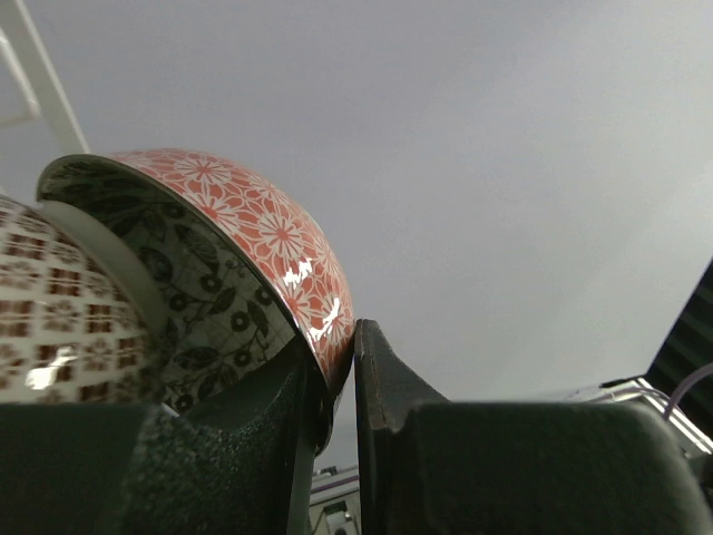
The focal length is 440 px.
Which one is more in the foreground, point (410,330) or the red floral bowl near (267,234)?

The red floral bowl near (267,234)

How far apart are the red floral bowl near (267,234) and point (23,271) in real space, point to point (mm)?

55 millimetres

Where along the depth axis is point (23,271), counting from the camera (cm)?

9.7 centimetres

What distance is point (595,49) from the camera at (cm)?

43.1 centimetres

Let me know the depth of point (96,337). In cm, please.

10.6 centimetres

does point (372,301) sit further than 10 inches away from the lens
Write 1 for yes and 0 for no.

1

